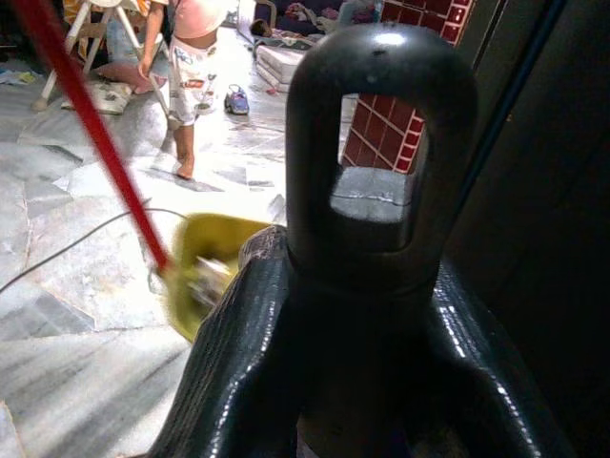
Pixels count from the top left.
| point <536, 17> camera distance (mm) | 464 |
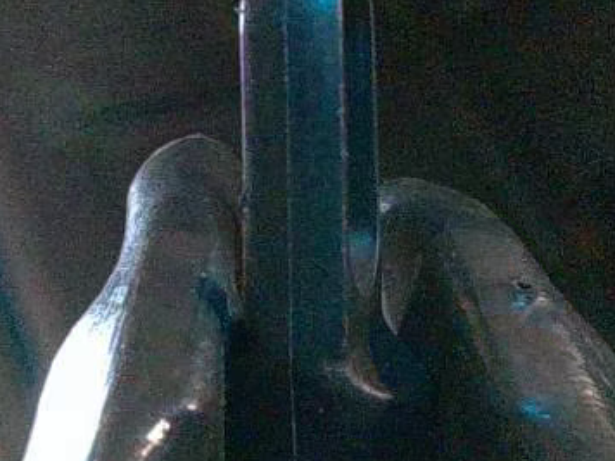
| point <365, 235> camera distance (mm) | 72 |
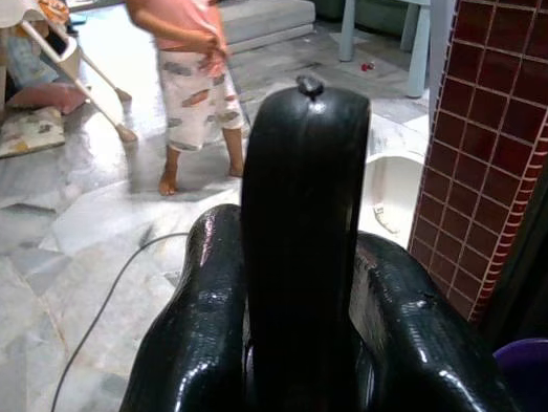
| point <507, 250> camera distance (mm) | 640 |
